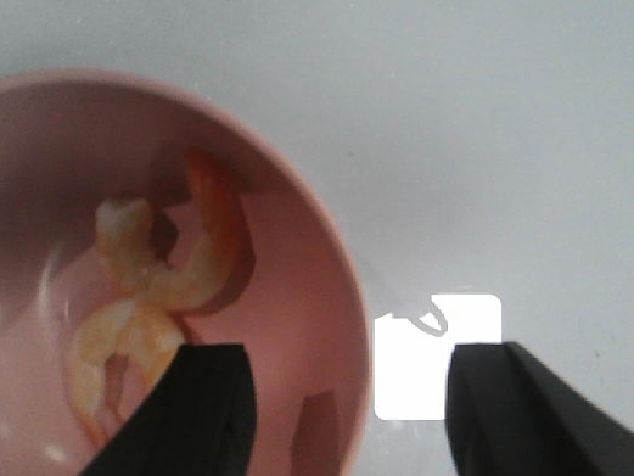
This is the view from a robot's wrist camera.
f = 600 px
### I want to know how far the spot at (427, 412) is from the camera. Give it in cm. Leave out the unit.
21

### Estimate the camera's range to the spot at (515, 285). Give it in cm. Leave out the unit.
20

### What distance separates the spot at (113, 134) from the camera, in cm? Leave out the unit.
17

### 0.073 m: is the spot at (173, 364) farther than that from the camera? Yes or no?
Yes

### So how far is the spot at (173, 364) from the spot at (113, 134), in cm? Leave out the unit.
9

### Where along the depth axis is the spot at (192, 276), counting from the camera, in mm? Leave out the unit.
190

